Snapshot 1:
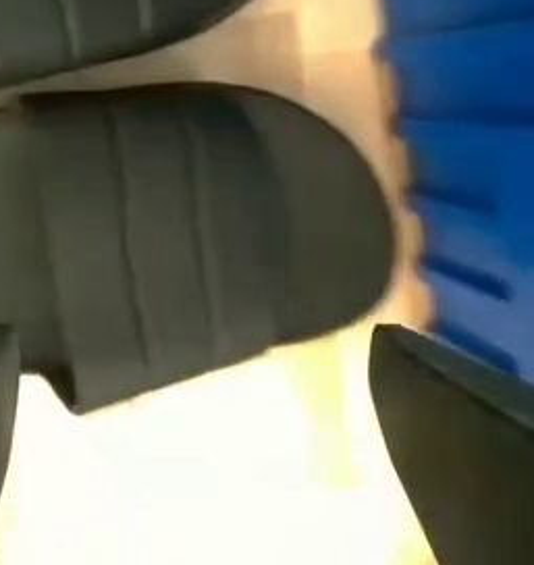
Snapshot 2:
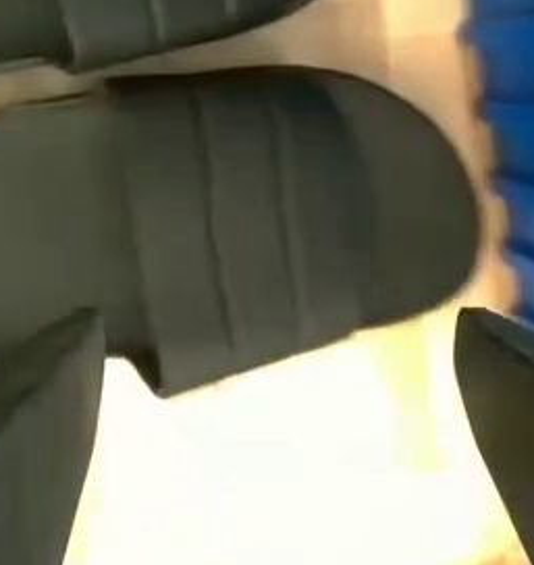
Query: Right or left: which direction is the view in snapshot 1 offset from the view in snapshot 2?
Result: Right
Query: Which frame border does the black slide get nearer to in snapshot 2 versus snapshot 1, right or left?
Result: Right
